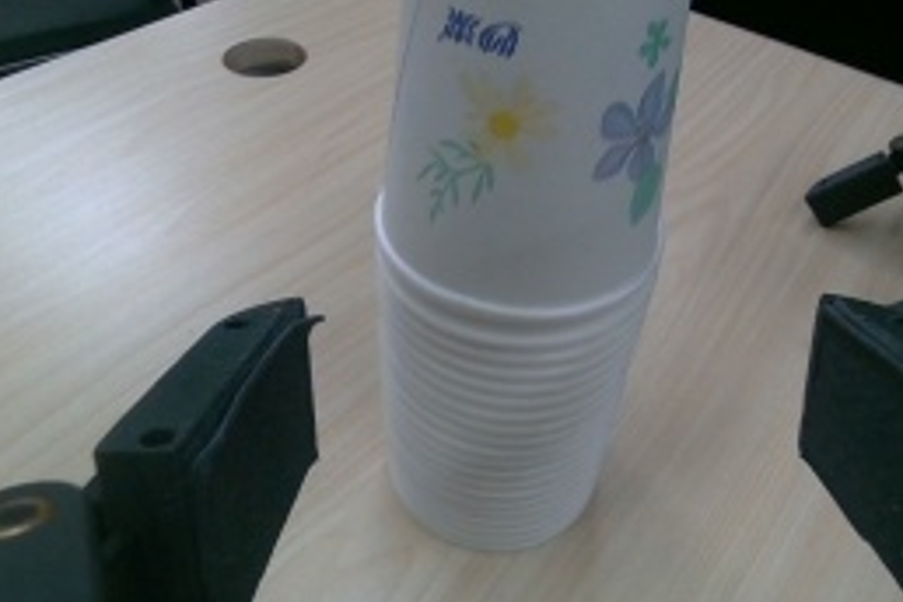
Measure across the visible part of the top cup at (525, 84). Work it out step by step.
Real span: about 5.4 cm
Endpoints: (401, 73), (673, 98)
Span in the image = sqrt((673 - 401)^2 + (98 - 73)^2) = 273 px
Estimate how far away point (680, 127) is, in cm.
43.0
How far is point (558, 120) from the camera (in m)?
0.140
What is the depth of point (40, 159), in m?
0.370
